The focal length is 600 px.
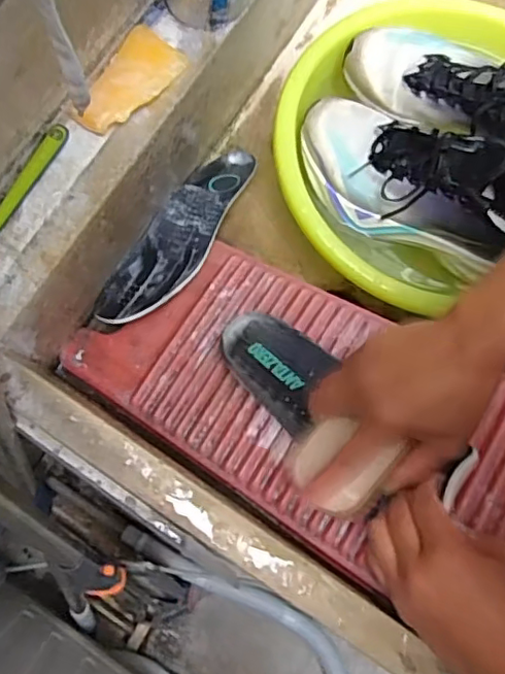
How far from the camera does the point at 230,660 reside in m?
1.176

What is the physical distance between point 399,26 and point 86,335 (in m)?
0.464

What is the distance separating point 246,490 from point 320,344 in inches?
5.32

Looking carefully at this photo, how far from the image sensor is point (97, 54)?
1.480 feet

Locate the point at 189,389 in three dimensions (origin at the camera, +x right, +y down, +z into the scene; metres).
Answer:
(-0.058, 0.045, 0.547)

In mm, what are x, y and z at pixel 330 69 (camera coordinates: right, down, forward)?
(83, -287, 624)

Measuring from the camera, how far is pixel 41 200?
0.452 m

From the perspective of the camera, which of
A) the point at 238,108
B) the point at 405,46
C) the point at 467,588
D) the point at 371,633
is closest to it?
the point at 467,588

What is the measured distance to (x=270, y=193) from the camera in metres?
0.672

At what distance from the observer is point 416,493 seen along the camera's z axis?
427 mm

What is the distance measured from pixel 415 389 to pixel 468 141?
0.275 meters

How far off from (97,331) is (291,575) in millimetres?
293

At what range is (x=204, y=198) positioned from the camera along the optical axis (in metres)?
0.636

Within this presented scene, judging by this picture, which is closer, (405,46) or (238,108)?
(405,46)

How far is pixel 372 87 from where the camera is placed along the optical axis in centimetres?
60.6

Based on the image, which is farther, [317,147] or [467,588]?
[317,147]

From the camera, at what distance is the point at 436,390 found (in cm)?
40.7

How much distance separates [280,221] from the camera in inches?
26.38

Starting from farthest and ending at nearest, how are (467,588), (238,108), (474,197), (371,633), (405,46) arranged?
(238,108) → (405,46) → (474,197) → (371,633) → (467,588)

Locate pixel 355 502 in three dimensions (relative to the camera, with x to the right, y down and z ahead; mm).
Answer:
(68, 110, 436)

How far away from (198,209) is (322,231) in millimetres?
138

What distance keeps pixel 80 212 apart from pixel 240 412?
0.705 ft

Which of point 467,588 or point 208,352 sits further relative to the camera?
point 208,352
